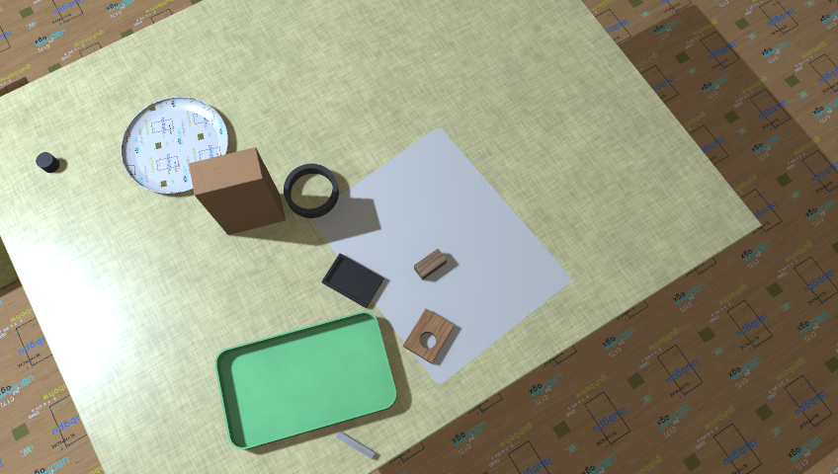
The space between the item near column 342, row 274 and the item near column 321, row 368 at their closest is 0.010 m.
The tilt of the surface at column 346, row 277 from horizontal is 0 deg.
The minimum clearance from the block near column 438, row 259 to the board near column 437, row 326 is 0.051 m.
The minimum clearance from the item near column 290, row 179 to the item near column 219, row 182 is 0.009 m.
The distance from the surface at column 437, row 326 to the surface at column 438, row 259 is 0.112 m.
